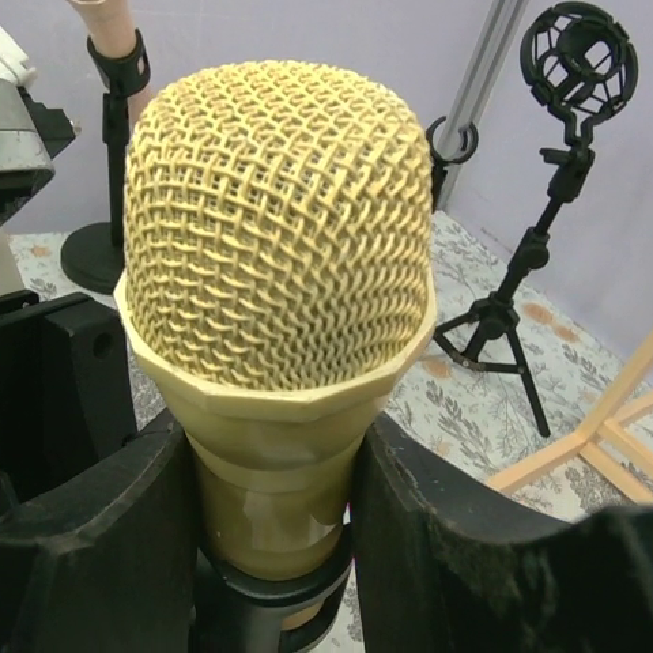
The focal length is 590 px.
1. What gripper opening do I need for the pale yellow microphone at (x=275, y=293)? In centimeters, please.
4.6 cm
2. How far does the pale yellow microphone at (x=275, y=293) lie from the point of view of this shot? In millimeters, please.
74 mm
